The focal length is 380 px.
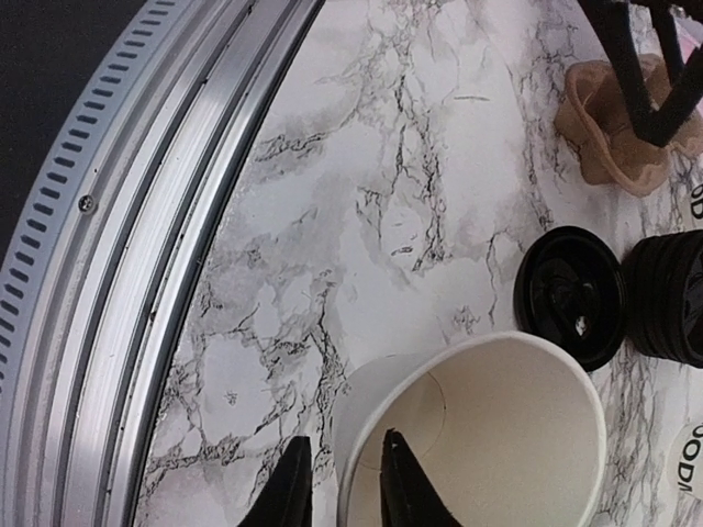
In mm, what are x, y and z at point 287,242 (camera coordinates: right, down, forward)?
(-29, -10, 199)

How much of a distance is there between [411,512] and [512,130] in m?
0.249

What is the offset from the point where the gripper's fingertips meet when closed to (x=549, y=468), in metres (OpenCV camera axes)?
(0.071, 0.020, 0.011)

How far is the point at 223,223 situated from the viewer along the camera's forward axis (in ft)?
0.640

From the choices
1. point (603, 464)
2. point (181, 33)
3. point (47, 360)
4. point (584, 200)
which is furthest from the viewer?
point (584, 200)

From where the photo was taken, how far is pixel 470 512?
0.123 m

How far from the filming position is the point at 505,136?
0.769 ft

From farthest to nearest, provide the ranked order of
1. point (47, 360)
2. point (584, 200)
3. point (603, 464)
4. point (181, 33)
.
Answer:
1. point (584, 200)
2. point (181, 33)
3. point (47, 360)
4. point (603, 464)

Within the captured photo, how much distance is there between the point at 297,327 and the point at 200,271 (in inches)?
2.31

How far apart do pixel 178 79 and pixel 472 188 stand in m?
0.199

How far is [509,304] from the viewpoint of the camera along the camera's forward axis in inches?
8.36

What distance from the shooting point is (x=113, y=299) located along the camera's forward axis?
181 millimetres

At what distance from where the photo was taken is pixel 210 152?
203mm

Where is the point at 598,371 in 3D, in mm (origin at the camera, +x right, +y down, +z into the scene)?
(178, 77, 215)

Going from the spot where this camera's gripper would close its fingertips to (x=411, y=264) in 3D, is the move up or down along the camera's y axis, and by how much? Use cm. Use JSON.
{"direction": "up", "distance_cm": 5.0}

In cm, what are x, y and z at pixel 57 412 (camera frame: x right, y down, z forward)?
(-16.4, 8.7, 16.3)

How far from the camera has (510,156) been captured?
0.761ft

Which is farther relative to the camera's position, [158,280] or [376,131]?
[376,131]

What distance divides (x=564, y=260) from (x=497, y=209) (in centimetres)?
5.5

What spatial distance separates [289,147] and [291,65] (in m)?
0.062

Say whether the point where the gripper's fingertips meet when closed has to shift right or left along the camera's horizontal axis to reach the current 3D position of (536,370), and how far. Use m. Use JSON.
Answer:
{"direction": "right", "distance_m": 0.061}

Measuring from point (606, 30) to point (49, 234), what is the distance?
0.288 m

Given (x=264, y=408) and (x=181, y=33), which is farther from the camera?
(x=181, y=33)

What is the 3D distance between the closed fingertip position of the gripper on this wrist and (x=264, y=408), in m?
0.100

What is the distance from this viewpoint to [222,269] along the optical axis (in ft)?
0.626

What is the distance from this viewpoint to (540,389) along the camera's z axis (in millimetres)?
110

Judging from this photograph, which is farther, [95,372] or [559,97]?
[559,97]
